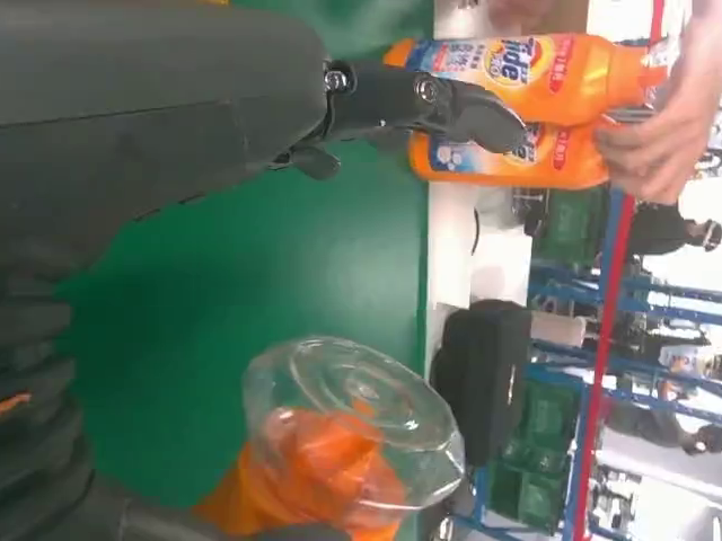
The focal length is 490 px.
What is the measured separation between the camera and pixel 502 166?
1.744 ft

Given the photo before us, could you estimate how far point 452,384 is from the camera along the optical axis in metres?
0.799

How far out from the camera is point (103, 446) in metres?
0.353

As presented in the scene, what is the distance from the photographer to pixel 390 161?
591 mm

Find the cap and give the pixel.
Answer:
(360, 423)
